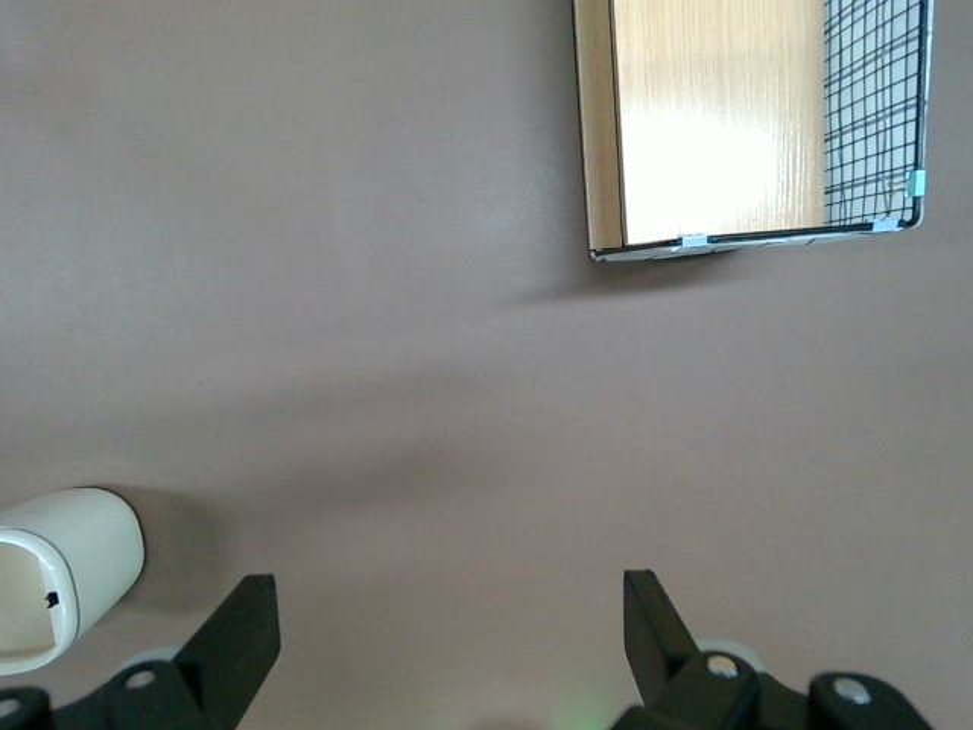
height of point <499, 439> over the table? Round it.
0 inches.

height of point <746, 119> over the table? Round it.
6 inches.

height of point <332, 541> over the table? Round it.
0 inches.

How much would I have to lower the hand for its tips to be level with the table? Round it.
18 inches.

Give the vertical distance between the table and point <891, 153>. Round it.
9 inches.

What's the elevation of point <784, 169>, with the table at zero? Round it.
6 inches.

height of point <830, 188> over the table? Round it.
6 inches.

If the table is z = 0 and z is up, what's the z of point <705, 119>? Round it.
6 inches.

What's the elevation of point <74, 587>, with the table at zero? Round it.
5 inches.

